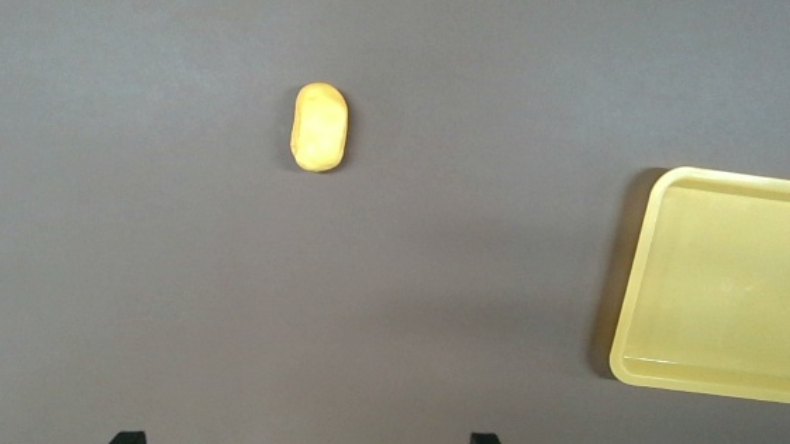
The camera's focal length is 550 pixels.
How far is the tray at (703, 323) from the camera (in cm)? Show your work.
True span ≈ 26.2 cm
Opposite edges: (698, 390), (724, 172)
Span in pixels = √((724 - 698)² + (390 - 172)²) = 220 px
Distance = focal length · true span / span in pixels = 550 · 26.2 / 220 = 65.5 cm
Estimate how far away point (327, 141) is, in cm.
57.1
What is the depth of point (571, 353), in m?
0.667
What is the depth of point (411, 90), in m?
0.606
